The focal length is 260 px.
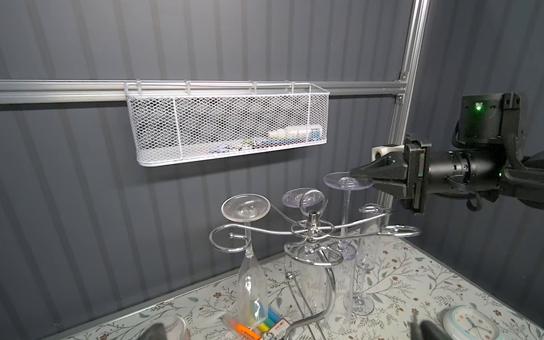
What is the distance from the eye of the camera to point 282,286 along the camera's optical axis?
675mm

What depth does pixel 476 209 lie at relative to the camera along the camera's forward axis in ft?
1.150

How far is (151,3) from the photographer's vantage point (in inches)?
19.69

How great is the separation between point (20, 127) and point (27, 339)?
1.399 ft

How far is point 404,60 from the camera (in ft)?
2.672

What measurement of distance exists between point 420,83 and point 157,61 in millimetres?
736

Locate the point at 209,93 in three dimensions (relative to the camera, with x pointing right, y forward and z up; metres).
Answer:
(-0.128, 0.568, 0.146)

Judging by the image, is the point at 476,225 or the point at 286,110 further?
the point at 476,225

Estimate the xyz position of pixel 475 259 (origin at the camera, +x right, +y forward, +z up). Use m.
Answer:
(0.594, 0.707, -0.244)

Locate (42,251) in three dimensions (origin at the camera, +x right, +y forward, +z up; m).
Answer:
(-0.448, 0.538, -0.152)

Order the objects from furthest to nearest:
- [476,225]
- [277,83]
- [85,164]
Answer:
[476,225] > [277,83] > [85,164]

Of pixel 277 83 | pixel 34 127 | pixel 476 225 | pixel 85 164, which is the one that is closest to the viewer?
pixel 34 127

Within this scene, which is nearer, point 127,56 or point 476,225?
point 127,56

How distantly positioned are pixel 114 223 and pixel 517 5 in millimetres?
998

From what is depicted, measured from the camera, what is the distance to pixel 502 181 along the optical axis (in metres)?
0.305

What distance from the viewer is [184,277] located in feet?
2.293

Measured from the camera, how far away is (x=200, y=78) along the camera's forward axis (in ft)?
1.882

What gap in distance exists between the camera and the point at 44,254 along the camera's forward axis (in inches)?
21.30

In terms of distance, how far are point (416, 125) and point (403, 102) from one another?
82mm

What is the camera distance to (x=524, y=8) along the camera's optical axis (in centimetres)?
56.1

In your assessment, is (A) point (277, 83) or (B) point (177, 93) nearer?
(B) point (177, 93)

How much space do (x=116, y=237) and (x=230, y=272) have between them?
29.2cm

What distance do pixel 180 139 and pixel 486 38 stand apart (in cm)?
75.2
